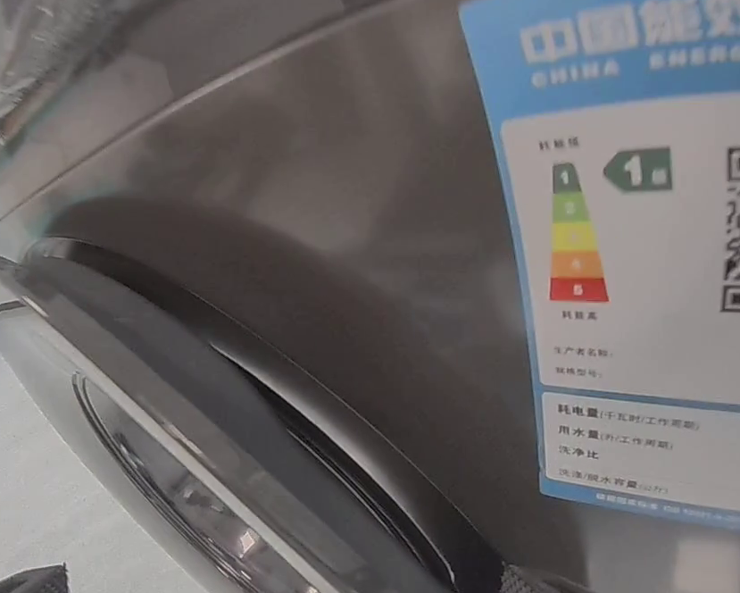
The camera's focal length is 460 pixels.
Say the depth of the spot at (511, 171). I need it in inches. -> 2.8 inches.
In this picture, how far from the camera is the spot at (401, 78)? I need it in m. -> 0.071 meters.
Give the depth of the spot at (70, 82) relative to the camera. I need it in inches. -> 4.2 inches.
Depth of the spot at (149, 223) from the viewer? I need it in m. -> 0.129 meters.
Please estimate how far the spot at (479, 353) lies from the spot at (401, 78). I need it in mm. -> 54 millimeters.
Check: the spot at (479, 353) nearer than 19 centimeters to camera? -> Yes.
